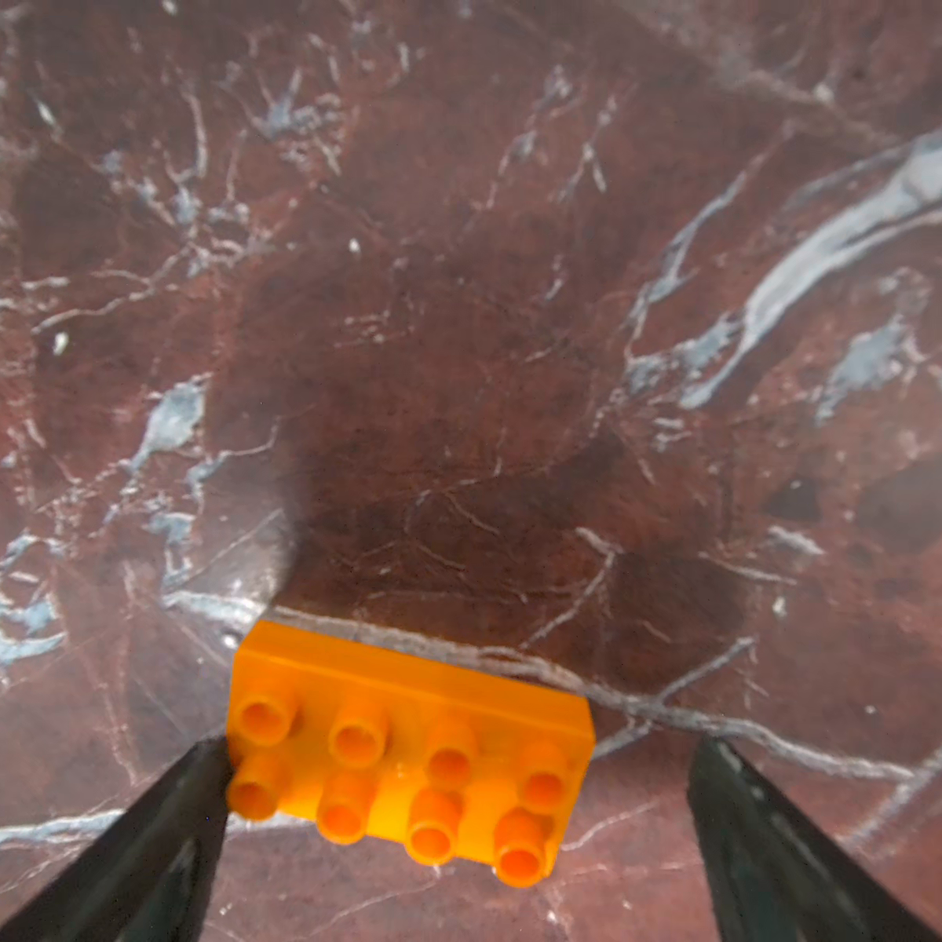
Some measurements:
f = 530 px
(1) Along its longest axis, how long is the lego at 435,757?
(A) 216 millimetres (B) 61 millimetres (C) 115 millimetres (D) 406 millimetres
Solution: (B) 61 millimetres
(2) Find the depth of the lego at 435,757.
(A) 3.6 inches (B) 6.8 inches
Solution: (A) 3.6 inches
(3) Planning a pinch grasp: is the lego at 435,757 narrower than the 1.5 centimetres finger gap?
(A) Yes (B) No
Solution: (B) No
